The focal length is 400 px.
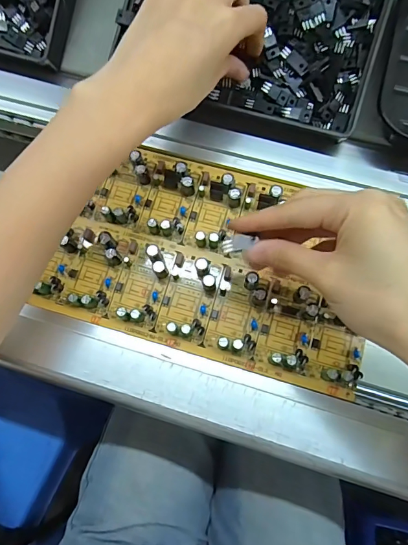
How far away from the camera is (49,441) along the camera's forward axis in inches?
21.90

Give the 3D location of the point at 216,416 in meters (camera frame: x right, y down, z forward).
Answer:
(0.009, 0.099, 0.274)

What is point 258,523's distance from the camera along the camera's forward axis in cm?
42.2

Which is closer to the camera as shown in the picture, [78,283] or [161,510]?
[78,283]

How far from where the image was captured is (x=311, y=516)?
411 millimetres

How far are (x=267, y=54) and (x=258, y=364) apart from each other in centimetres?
23.0

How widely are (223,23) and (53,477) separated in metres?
0.598

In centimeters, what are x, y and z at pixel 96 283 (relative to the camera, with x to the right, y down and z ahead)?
(-8.4, 0.9, 31.3)

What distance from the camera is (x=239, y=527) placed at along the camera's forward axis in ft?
1.422

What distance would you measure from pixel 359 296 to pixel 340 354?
117 millimetres

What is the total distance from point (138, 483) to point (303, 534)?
0.572 ft

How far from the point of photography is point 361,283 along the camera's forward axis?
18.7cm

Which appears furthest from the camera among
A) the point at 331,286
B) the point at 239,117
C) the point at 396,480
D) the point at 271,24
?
the point at 239,117

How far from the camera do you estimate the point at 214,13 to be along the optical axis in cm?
23.0

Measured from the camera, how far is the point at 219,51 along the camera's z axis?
0.802ft

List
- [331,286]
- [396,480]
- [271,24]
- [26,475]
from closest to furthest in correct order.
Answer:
[331,286] → [396,480] → [271,24] → [26,475]

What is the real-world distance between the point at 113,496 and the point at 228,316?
263 millimetres

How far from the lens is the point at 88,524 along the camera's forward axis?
429 mm

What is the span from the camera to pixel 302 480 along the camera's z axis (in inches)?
16.44

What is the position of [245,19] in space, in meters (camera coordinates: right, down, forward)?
(0.025, -0.152, 0.241)

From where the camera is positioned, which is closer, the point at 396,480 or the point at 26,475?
the point at 396,480

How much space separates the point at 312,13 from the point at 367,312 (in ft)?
0.759
